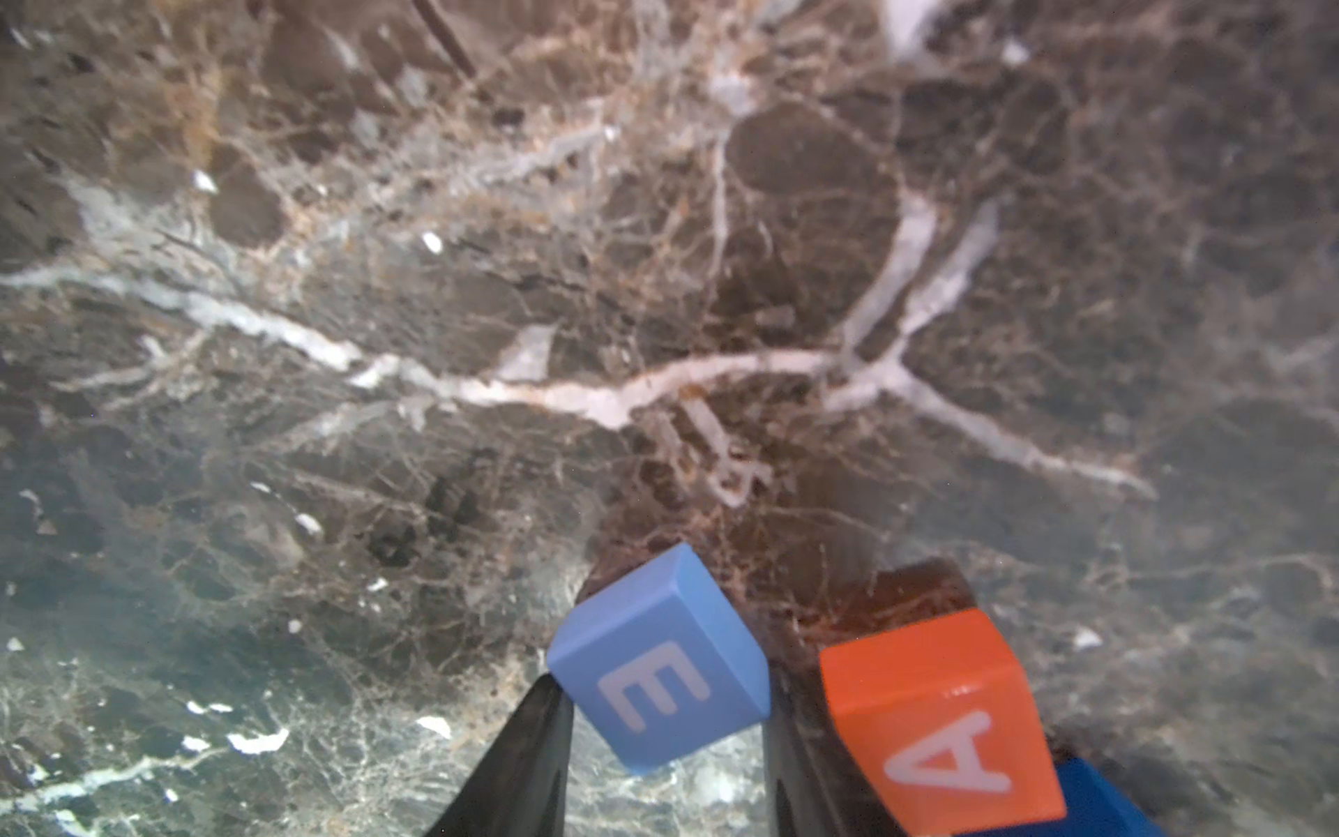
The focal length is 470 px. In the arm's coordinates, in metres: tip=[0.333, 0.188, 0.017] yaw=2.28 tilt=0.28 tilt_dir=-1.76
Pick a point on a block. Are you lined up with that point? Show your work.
Block: pixel (657, 660)
Going straight down, the gripper lands at: (666, 697)
Gap right in the picture ≈ 0.000 m
Gap up in the picture ≈ 0.017 m
Picture right, in the arm's axes = (cos(yaw), sin(yaw)) = (cos(2.28), sin(2.28)) = (-0.651, 0.759)
Picture up, in the arm's axes = (-sin(yaw), cos(yaw)) = (-0.759, -0.651)
Move = gap right · picture right + gap up · picture up = 0.000 · (-0.651, 0.759) + 0.017 · (-0.759, -0.651) = (-0.013, -0.011) m
Goal = tip + move = (0.333, 0.188) + (-0.013, -0.011) = (0.320, 0.177) m
Length of the move = √((-0.013)² + (-0.011)²) = 0.017 m
Lined up (within 0.02 m)? 0.017 < 0.02, so yes
